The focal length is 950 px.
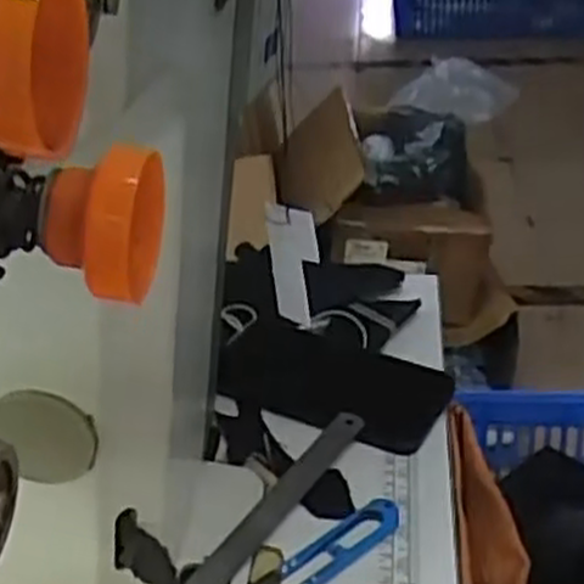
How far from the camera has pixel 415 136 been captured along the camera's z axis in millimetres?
1846

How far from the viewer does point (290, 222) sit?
450mm

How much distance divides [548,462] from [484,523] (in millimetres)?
360

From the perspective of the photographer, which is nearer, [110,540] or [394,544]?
[110,540]

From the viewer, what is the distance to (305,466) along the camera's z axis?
1.950ft

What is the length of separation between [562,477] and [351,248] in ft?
2.822

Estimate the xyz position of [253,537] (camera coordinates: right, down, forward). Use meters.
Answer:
(-0.022, 0.141, 0.548)

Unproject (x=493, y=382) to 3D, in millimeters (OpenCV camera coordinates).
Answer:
(391, 176, 1848)

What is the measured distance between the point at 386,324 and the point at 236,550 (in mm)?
235

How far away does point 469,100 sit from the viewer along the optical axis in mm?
1877

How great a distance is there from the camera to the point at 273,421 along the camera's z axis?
0.632 m

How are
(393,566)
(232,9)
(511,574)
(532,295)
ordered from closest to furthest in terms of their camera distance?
(232,9) < (393,566) < (511,574) < (532,295)

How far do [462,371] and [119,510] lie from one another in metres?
1.421

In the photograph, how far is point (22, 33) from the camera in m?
0.107

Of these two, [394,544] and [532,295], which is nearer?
[394,544]

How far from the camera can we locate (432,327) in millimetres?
725

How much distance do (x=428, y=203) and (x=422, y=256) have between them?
0.154 meters

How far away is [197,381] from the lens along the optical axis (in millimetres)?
613

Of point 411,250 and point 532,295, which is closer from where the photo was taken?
point 411,250

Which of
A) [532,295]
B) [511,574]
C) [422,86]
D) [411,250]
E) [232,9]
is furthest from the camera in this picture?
[532,295]

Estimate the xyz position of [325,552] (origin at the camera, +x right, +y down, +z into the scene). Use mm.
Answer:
(19, 146, 532)

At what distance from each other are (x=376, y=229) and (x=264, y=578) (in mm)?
1215

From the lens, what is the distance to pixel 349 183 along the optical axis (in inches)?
65.84
